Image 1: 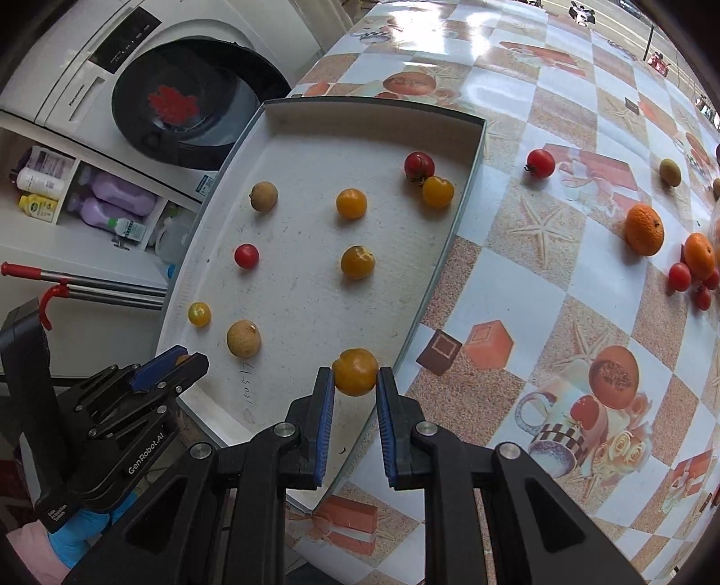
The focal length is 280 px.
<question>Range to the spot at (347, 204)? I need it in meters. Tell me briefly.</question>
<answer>It's 0.180 meters away.</answer>
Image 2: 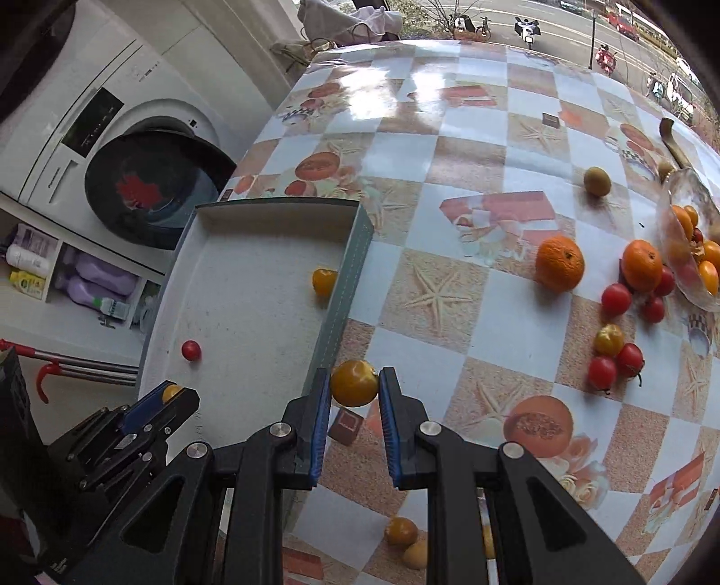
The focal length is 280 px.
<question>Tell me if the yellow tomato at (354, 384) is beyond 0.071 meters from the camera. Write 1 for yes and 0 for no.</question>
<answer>1</answer>
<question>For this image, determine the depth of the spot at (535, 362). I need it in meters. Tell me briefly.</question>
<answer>It's roughly 0.150 meters from the lens.</answer>
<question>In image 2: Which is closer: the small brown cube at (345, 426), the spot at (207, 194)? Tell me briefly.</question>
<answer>The small brown cube at (345, 426) is the nearer one.</answer>
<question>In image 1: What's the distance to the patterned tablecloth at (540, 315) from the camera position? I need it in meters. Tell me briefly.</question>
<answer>Roughly 0.148 meters from the viewpoint.</answer>
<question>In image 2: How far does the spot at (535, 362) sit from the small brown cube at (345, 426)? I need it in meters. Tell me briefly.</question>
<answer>Just about 0.138 meters.</answer>
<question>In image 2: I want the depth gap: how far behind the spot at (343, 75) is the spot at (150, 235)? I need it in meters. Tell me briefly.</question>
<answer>Approximately 0.380 meters.</answer>
